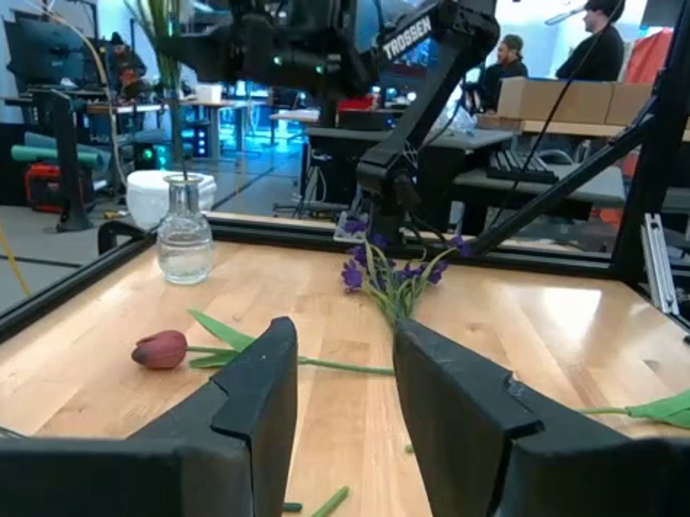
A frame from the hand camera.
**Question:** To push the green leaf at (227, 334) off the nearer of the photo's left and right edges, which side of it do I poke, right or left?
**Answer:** Right.

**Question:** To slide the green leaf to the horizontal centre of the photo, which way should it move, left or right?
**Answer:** Right.

